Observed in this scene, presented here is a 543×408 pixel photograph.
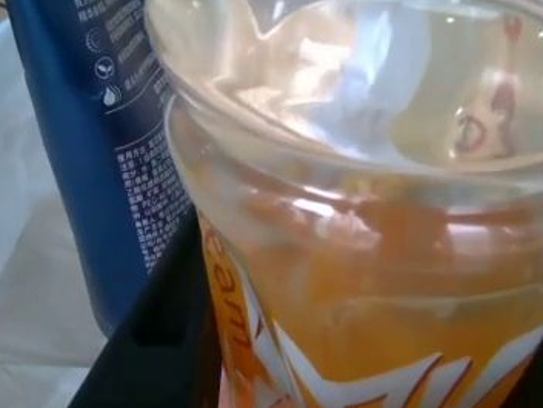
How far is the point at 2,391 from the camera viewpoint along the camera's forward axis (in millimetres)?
196

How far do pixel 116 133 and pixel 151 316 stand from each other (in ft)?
0.20

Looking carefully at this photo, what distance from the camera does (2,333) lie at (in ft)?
0.68

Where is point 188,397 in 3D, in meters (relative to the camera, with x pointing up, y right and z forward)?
(-0.028, -0.012, 0.072)

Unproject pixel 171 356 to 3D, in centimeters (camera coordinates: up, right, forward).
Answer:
(-2.4, -1.5, 7.9)

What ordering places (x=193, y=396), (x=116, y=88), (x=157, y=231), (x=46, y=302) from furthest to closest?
(x=46, y=302)
(x=157, y=231)
(x=116, y=88)
(x=193, y=396)

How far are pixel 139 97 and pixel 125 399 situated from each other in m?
0.08

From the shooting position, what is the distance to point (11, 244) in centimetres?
21.2

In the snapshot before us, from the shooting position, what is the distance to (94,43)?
0.391 ft

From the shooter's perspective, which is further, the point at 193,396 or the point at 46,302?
the point at 46,302

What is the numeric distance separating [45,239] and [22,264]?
0.045ft

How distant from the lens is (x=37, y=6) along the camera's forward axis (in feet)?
0.36

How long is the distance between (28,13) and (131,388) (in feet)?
0.27

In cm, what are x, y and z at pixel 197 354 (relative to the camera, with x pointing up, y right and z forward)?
(-2.4, -1.1, 7.9)

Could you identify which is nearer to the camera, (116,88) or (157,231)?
(116,88)

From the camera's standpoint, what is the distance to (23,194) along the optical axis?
0.20m

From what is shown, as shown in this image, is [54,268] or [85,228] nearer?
[85,228]

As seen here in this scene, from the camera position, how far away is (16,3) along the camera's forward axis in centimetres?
11.0

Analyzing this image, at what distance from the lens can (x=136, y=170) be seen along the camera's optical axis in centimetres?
14.0

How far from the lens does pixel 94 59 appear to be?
0.396 feet

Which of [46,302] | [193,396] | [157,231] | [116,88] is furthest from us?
[46,302]
